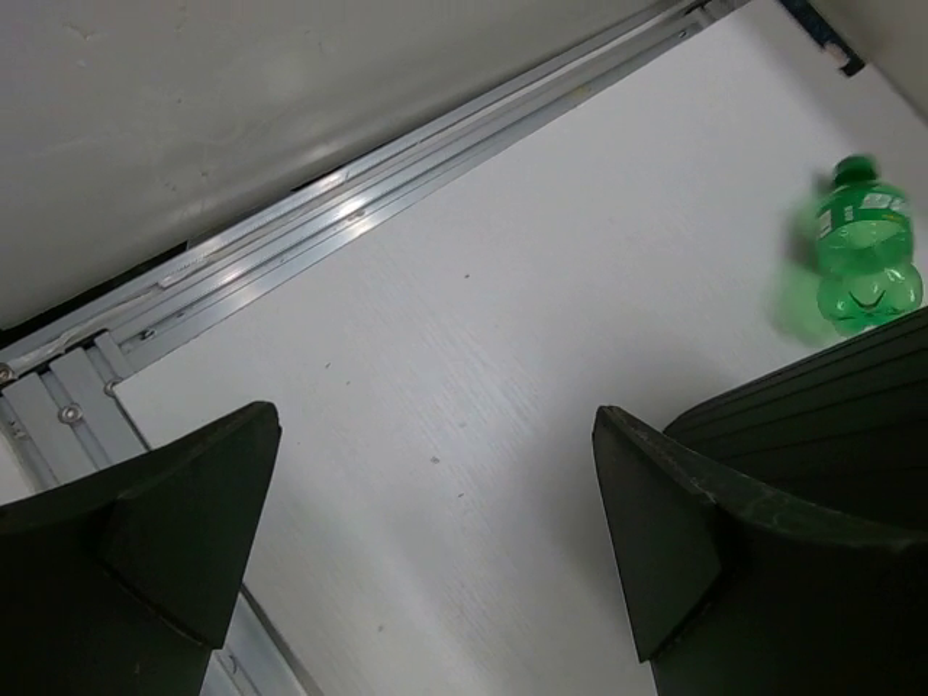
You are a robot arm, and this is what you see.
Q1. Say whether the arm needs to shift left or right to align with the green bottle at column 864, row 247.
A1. Right.

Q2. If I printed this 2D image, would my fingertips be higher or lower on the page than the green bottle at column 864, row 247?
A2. Lower.

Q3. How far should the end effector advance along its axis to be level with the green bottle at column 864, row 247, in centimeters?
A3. 23.9 centimeters.

